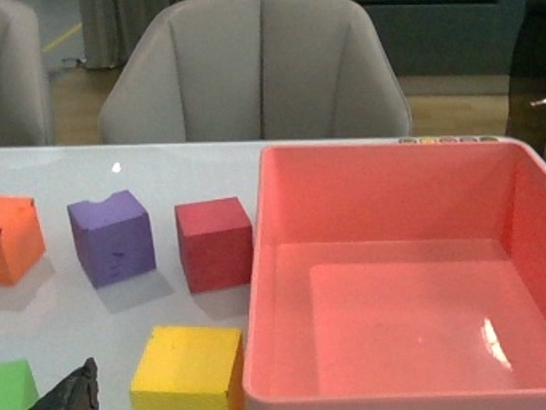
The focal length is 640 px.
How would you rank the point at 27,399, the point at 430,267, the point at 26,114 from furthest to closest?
1. the point at 26,114
2. the point at 430,267
3. the point at 27,399

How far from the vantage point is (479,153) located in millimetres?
595

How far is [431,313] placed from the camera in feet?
1.754

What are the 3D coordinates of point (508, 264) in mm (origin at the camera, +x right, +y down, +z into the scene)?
(222, 56, 593)

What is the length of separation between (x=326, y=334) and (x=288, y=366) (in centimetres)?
4.8

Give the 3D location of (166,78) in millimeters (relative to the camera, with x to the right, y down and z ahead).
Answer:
(-173, -205, 1049)

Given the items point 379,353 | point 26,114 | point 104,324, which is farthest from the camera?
point 26,114

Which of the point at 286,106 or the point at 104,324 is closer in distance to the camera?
the point at 104,324

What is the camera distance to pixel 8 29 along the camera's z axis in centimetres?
102.5

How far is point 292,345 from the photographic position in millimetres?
504

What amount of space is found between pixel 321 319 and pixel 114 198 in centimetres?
22.6

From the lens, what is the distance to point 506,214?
612mm

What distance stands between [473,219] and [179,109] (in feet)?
1.953

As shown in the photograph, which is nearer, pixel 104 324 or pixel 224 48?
pixel 104 324

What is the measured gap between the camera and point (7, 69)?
1016mm

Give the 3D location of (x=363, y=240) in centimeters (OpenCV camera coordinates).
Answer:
(9.1, 3.6, 63.8)

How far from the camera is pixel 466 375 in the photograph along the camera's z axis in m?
0.468

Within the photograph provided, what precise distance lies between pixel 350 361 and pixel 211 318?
127 millimetres

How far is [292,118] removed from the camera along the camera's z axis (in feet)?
3.557

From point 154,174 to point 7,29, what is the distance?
1.406ft

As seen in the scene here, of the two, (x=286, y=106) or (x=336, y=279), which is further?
(x=286, y=106)

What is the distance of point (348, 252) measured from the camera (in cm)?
62.2

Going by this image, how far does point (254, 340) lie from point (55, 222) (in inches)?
16.18
